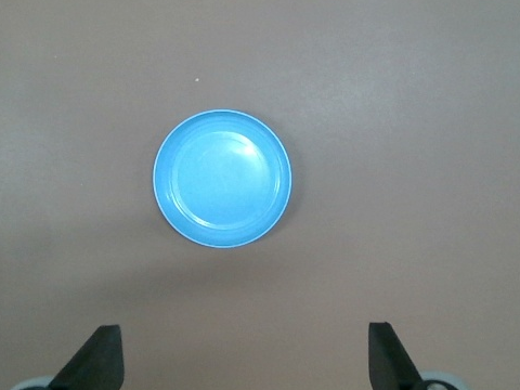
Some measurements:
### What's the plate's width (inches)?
7.8 in

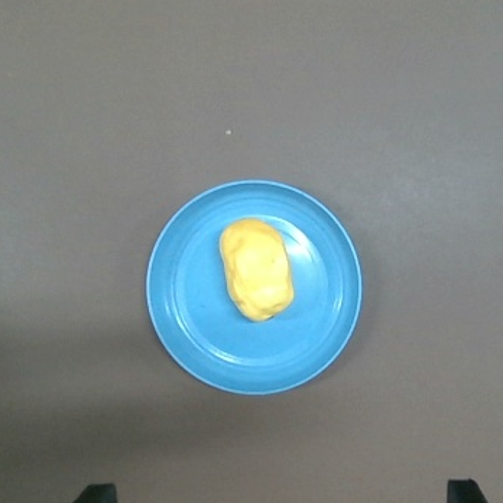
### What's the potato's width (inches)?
2.3 in

